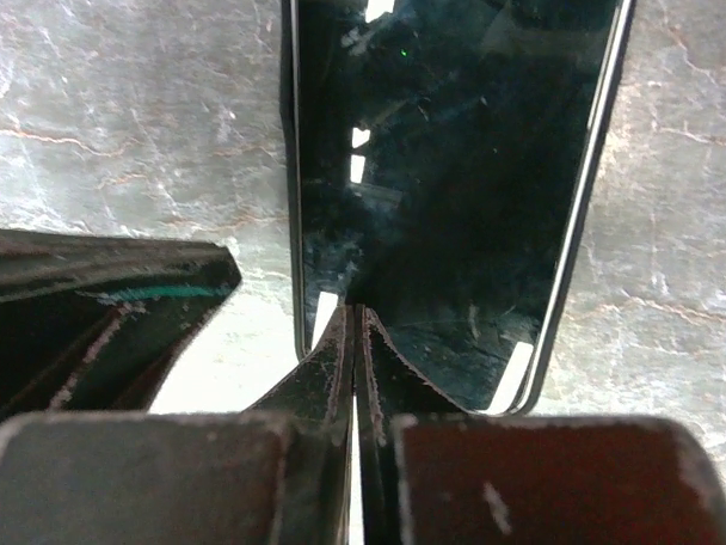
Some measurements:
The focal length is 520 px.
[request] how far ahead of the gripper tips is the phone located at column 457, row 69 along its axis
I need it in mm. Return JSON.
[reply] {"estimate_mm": 31}
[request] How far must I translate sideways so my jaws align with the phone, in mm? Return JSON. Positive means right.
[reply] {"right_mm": 25}
